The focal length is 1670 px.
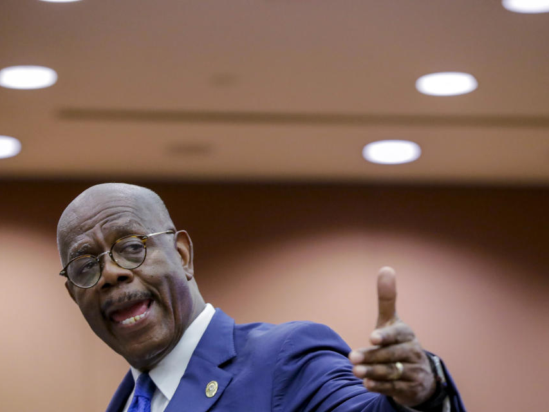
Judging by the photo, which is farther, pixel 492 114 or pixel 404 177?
pixel 404 177

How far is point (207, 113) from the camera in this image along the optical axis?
30.4ft

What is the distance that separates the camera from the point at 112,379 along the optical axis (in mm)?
10963

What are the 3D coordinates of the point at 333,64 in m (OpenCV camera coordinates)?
(0.28, -0.68, 7.98)

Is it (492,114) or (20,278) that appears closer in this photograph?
(492,114)

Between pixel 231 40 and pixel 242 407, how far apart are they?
444cm

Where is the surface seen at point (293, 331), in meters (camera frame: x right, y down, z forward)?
(0.04, 0.25, 3.30)

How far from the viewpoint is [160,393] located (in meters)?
3.61

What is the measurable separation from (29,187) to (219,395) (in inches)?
325

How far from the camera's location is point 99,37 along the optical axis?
7.39 meters

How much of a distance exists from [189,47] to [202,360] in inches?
165

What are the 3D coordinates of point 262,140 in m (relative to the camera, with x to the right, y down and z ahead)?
(-0.07, -0.40, 10.10)

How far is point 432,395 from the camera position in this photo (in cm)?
247

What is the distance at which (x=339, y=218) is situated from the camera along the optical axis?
1177cm

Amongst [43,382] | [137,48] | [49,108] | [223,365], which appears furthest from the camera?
[43,382]

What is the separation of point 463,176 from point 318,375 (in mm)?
8620

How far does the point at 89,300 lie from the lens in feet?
11.8

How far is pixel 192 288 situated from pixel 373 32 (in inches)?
145

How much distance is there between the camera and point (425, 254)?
11.8 m

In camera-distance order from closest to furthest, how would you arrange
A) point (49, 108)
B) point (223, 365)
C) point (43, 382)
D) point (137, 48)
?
point (223, 365)
point (137, 48)
point (49, 108)
point (43, 382)

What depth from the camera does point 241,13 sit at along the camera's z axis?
6.99 m

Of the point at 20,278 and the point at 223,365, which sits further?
the point at 20,278

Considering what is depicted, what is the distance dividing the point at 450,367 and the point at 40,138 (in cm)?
326
